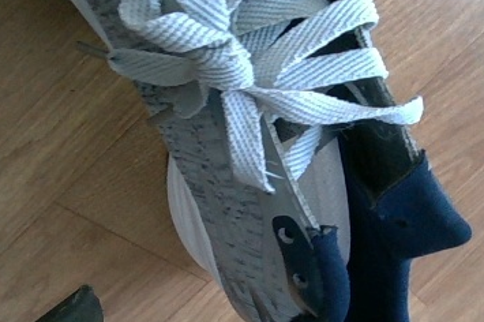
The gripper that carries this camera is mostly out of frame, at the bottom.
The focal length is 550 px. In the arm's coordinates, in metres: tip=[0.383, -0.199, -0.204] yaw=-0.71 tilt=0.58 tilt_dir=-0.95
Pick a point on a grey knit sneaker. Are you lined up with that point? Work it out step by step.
Grey knit sneaker: at (282, 169)
Going straight down, the gripper lands at: (148, 117)
Error right in the image ≈ 0.016 m
Error up in the image ≈ 0.002 m
Image right, in the arm's axes = (cos(yaw), sin(yaw)) = (cos(-0.71), sin(-0.71)) = (0.758, -0.652)
Image up, in the arm's axes = (-sin(yaw), cos(yaw)) = (0.652, 0.758)
Move = error right × image right + error up × image up = 0.016 × (0.758, -0.652) + 0.002 × (0.652, 0.758) = (0.013, -0.009) m
New position = tip + move = (0.383, -0.199) + (0.013, -0.009) = (0.396, -0.208) m
Distance to move = √(0.013² + (-0.009)²) = 0.016 m
Lined up (within 0.02 m)? 0.016 < 0.02, so yes
